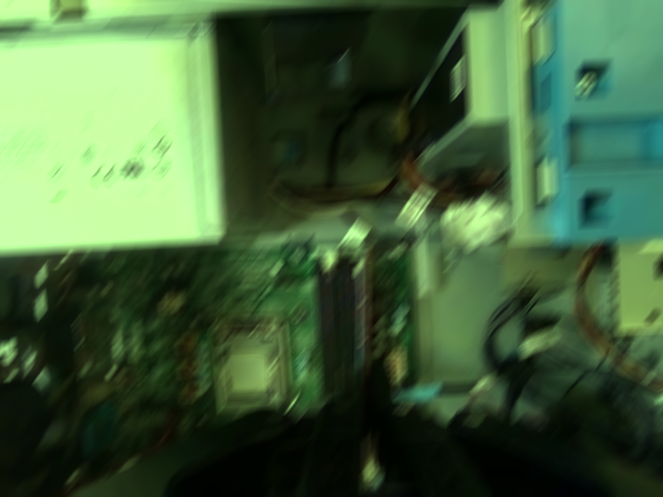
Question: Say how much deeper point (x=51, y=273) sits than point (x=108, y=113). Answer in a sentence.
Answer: The additional distance from the camera to point (x=51, y=273), beyond point (x=108, y=113), is 10.7 cm.

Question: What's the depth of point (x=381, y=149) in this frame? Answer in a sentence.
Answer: Judging by eye, point (x=381, y=149) is 30.0 cm from the camera.

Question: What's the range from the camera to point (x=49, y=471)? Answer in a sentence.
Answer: The picture puts point (x=49, y=471) at a depth of 22.2 cm.

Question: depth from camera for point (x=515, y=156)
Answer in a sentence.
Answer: From where the picture was taken, point (x=515, y=156) is about 14.3 cm away.

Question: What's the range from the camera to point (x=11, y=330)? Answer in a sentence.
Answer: The distance from the camera to point (x=11, y=330) is 20.3 cm.

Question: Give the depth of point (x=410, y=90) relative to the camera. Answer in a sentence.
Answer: Point (x=410, y=90) appears at a camera distance of 26.8 cm.

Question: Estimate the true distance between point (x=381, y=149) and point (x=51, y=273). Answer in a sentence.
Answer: The distance of point (x=381, y=149) from point (x=51, y=273) is about 23.6 cm.

